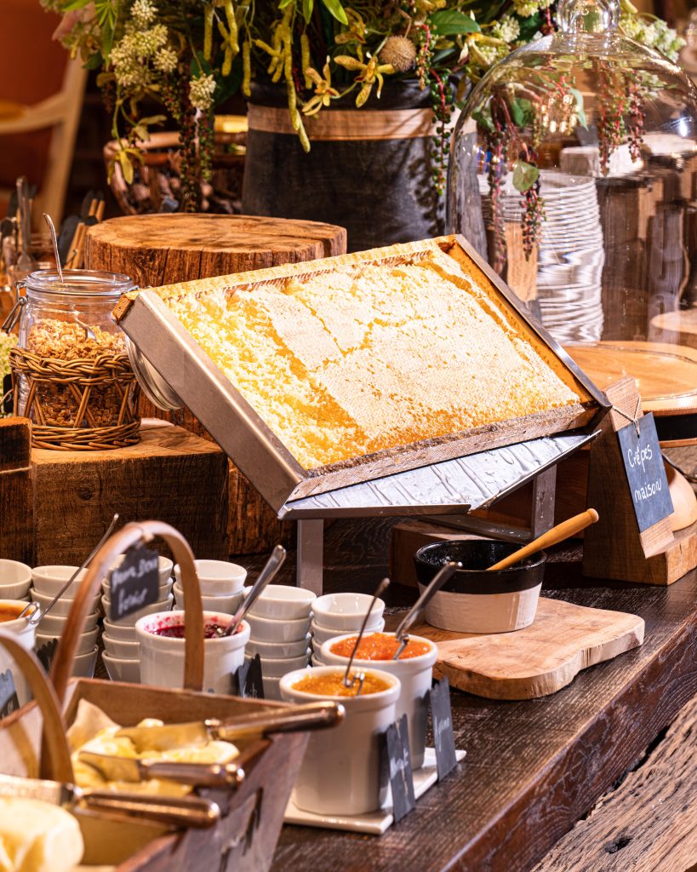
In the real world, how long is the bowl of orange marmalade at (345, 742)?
0.12 m
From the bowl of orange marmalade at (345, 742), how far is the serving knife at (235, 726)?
0.18 m
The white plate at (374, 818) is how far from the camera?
1.57 m
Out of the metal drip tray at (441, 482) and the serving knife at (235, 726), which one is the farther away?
the metal drip tray
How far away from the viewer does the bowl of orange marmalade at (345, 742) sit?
1.54 m
